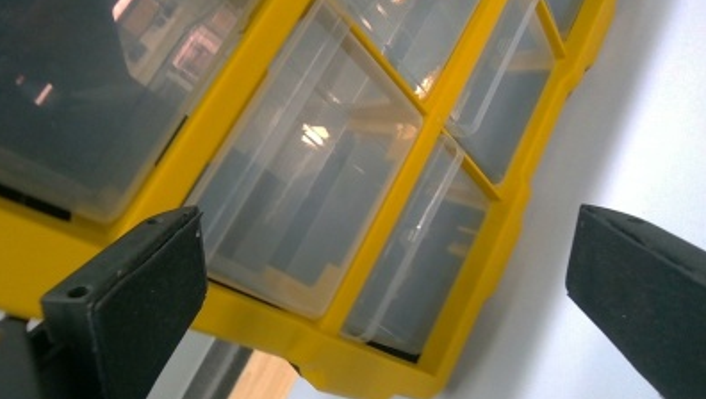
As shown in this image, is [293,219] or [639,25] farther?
[639,25]

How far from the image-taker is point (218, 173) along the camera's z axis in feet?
0.445

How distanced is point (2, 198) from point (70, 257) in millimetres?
23

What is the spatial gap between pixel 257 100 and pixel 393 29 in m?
0.083

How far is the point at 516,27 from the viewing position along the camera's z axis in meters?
0.227

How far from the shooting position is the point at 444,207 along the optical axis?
232 mm

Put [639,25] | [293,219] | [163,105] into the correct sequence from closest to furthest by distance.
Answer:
[163,105], [293,219], [639,25]

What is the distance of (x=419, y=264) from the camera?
228mm

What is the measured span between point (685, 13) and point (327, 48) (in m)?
0.271

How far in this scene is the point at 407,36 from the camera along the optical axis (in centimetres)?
19.2

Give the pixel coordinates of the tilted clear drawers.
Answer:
(323,171)

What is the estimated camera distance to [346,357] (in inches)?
7.19

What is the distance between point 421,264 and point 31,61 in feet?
0.642

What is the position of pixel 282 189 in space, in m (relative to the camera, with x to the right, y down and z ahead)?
(-0.029, -0.004, 0.158)

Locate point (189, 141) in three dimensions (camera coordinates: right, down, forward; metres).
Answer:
(-0.055, -0.020, 0.129)

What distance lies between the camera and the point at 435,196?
206 mm

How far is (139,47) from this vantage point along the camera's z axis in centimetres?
12.1

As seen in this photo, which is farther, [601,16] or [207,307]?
[601,16]
